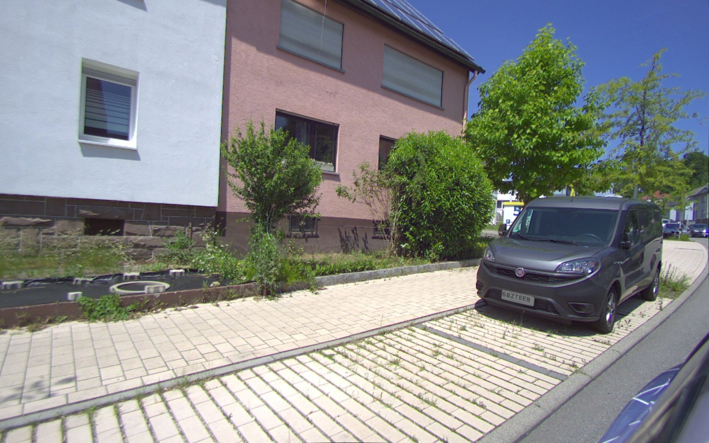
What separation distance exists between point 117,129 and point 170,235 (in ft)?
7.25

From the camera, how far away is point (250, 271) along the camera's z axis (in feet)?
19.8

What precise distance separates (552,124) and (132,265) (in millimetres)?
12383

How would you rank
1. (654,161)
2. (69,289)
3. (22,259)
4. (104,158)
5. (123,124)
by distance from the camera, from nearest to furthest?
(69,289) < (22,259) < (104,158) < (123,124) < (654,161)

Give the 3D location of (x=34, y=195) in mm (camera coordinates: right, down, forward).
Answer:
(-5336, -350, 6202)

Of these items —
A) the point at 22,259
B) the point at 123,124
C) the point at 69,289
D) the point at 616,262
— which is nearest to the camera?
the point at 616,262

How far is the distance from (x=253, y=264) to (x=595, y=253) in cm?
474

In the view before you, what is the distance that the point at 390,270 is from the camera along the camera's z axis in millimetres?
7520

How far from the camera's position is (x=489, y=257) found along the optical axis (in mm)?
5416

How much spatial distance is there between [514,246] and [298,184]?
376 centimetres

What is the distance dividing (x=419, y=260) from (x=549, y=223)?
2.79 m

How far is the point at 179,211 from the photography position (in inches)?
300

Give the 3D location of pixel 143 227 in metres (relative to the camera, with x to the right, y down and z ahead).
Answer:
(-4.08, 0.20, 7.23)

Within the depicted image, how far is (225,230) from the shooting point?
27.2 feet

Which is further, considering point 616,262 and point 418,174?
point 418,174

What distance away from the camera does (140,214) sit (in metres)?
7.20

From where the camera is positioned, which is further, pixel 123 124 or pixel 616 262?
pixel 123 124

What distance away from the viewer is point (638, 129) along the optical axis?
8.69 m

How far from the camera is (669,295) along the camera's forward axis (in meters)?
7.17

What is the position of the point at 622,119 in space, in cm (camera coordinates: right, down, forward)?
(662, -230, 892)

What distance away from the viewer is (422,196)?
29.1ft

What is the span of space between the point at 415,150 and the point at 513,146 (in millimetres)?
5341

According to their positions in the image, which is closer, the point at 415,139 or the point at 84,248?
the point at 84,248
